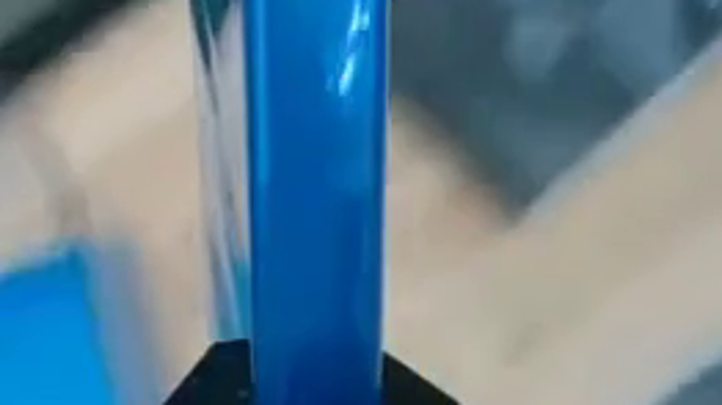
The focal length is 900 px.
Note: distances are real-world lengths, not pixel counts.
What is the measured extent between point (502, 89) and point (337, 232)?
0.343 m

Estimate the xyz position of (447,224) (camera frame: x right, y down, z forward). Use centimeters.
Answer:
(3.5, 1.0, 39.3)

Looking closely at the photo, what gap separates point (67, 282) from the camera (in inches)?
15.06

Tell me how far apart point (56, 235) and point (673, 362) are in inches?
10.60

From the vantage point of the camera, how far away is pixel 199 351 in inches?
15.19

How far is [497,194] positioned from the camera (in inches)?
15.53

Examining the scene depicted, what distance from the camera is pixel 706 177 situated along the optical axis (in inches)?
15.30

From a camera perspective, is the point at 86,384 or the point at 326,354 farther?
the point at 86,384

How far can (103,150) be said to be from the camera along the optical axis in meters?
0.420

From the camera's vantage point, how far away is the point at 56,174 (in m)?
0.418

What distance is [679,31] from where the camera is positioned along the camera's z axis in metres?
0.407

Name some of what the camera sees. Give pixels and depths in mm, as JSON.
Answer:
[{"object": "blue case", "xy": [312, 34], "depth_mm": 71}]

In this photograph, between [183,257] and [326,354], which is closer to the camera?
[326,354]

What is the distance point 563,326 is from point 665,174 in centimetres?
7.6

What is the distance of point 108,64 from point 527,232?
0.704 feet

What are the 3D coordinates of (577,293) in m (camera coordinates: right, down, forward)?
(0.084, 0.037, 0.379)

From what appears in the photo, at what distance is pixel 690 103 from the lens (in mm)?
399
